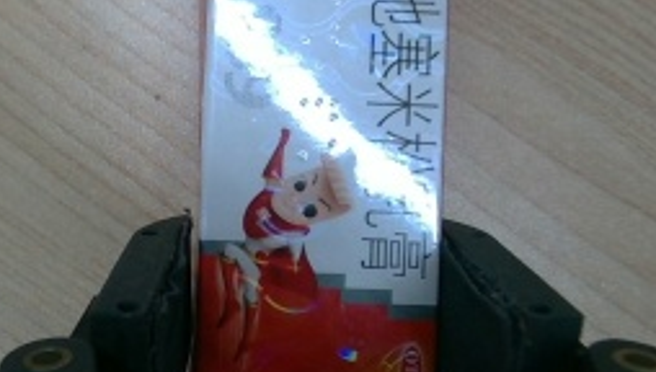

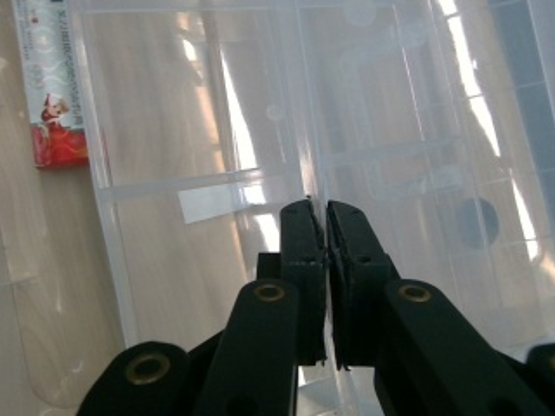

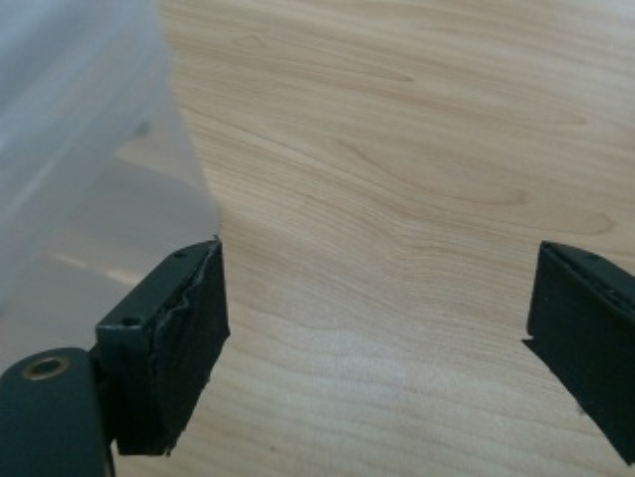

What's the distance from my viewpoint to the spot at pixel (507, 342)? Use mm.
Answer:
175 mm
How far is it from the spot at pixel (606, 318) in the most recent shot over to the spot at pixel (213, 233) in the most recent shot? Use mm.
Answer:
167 mm
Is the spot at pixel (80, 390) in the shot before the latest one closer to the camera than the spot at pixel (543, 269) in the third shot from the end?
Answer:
no
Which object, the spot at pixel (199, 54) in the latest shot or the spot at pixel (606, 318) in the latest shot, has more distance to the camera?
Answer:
the spot at pixel (199, 54) in the latest shot
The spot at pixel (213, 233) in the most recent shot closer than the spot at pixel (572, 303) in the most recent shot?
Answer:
no
